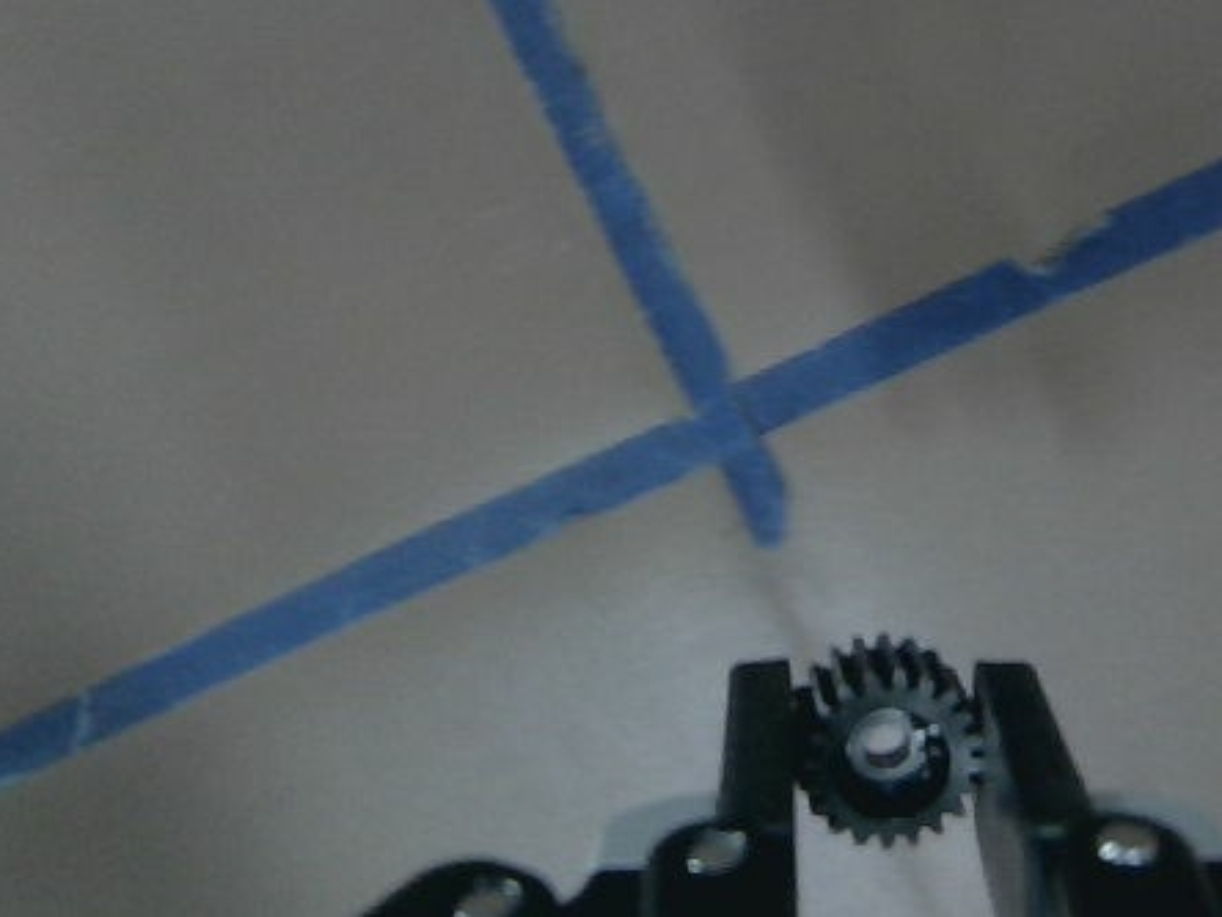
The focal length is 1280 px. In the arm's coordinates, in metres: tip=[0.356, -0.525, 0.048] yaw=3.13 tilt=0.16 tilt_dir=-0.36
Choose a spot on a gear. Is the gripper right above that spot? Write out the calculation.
Gear: at (895, 750)
Where the gripper would land: (882, 747)
Error right in the image: about 0.003 m
Error up in the image: about 0.004 m
Image right, in the arm's axes = (cos(yaw), sin(yaw)) = (cos(3.13), sin(3.13)) = (-1.000, 0.012)
Image up, in the arm's axes = (-sin(yaw), cos(yaw)) = (-0.012, -1.000)
Move = error right * image right + error up * image up = 0.003 * (-1.000, 0.012) + 0.004 * (-0.012, -1.000) = (-0.003, -0.004) m
Goal = tip + move = (0.356, -0.525) + (-0.003, -0.004) = (0.353, -0.529) m
Length of the move = sqrt((-0.003)^2 + (-0.004)^2) = 0.005 m
Lined up (within 0.02 m)? 0.005 < 0.02, so yes
